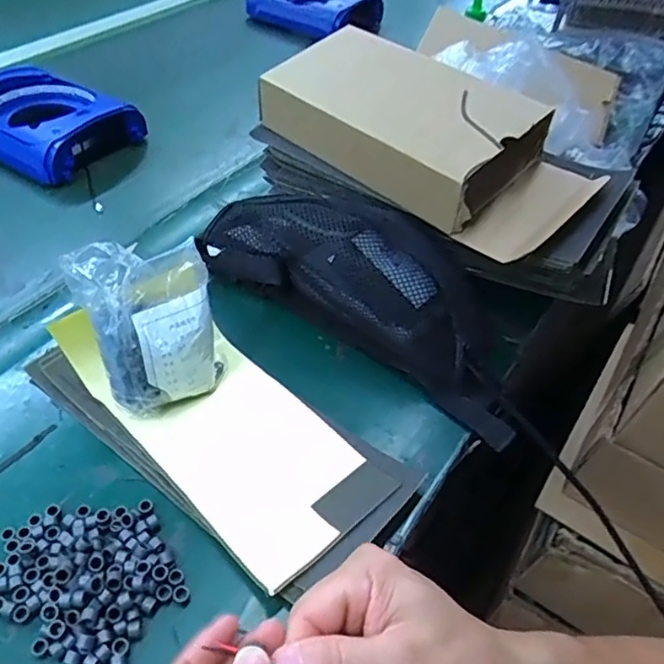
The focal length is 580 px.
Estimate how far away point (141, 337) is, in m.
0.421
